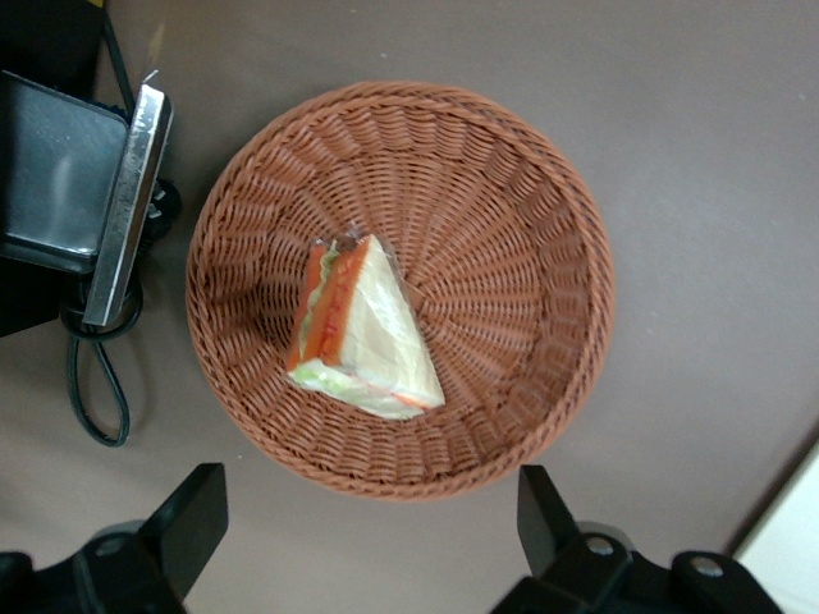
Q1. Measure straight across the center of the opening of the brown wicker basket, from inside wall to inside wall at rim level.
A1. 11 inches.

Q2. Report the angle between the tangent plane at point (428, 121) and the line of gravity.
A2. 28°.

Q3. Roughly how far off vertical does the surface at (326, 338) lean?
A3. 23°.

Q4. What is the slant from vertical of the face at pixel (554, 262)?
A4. 29°.

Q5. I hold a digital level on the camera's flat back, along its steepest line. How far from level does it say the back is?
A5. 13°.

